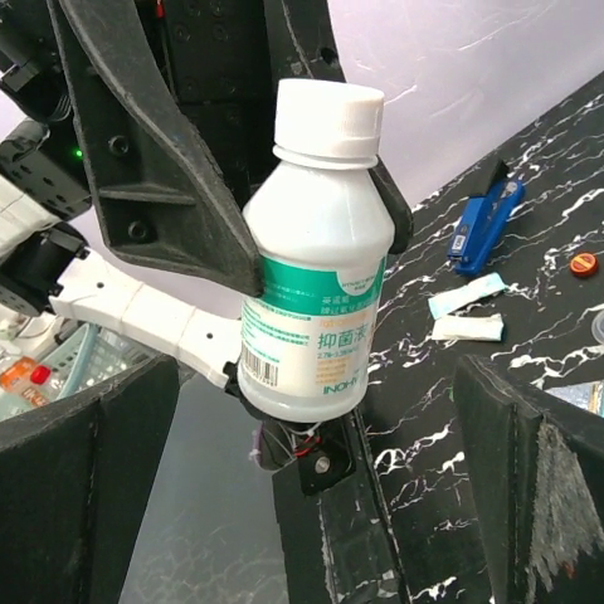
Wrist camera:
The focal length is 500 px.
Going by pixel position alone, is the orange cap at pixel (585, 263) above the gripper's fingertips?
yes
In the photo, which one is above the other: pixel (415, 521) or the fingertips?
the fingertips
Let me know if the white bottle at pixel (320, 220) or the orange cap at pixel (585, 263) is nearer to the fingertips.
white bottle
